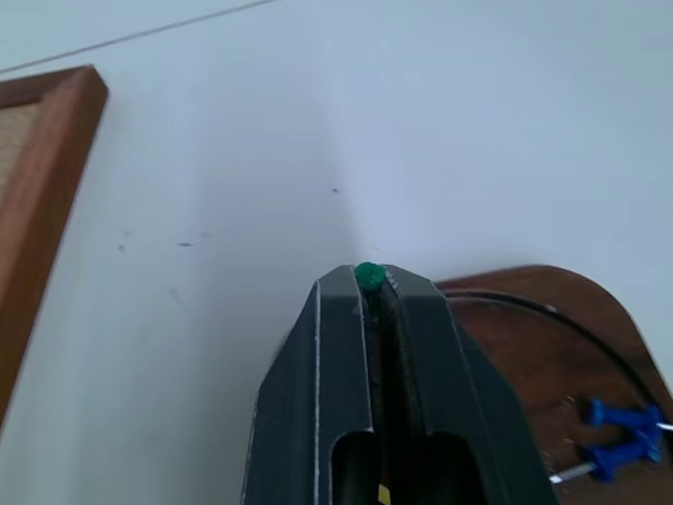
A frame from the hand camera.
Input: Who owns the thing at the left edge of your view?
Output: can't tell from the photo
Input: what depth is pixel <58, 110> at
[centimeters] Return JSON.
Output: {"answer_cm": 19.1}
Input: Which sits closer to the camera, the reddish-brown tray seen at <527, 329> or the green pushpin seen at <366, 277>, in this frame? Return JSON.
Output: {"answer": "green pushpin"}
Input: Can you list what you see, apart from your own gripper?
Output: blue pushpins, black cord, brown tray, brown frame, small green thing, white surface
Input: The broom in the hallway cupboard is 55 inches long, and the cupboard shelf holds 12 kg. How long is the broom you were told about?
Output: 55 inches
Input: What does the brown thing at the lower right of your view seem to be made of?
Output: wood
